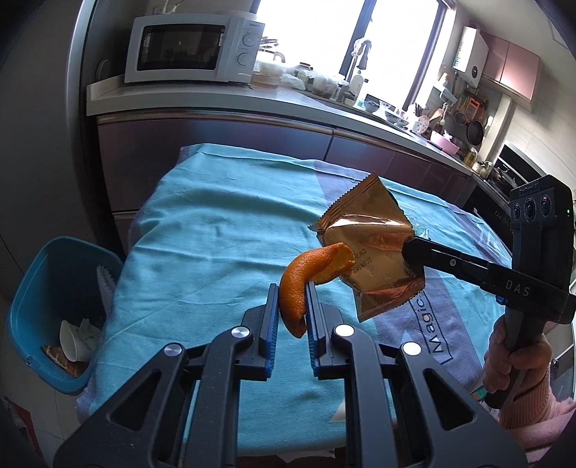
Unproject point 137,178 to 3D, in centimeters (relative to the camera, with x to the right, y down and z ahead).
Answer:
(-44.7, -16.0, 52.1)

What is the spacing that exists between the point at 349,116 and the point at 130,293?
2.500 ft

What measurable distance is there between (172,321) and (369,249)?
0.17 meters

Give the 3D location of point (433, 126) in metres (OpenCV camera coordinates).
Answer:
(1.165, -0.865, 1.378)

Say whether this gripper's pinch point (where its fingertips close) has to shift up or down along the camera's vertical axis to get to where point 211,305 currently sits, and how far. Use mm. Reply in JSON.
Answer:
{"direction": "down", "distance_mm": 26}

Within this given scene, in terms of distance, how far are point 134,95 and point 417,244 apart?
635mm

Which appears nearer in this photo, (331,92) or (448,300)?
(448,300)

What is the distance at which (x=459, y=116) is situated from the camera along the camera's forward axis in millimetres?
1394

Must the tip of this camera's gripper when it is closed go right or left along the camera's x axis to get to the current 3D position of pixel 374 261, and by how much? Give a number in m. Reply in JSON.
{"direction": "right", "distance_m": 0.064}

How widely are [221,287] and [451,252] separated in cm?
19.4

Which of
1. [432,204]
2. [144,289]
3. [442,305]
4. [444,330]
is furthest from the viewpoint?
[432,204]

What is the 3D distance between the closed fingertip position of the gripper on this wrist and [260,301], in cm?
6.7

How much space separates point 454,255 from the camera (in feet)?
0.44

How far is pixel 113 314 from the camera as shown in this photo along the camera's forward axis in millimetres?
131

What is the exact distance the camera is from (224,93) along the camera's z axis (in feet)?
1.58

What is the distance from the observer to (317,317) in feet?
0.29

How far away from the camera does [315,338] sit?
0.08 metres

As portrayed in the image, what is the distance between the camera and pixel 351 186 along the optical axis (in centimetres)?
41.4

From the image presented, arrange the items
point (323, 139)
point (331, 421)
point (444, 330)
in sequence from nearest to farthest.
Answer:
point (331, 421) → point (444, 330) → point (323, 139)

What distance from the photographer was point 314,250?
0.447ft

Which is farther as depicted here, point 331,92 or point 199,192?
point 331,92

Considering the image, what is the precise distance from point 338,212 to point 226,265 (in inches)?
4.50

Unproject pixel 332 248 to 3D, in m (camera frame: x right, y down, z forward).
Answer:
(0.026, 0.010, 0.138)

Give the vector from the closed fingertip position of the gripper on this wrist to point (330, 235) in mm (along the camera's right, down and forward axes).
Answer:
(30, -33, 36)

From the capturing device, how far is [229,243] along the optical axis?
0.23m

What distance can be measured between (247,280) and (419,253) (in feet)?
0.49

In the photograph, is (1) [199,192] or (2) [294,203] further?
(2) [294,203]
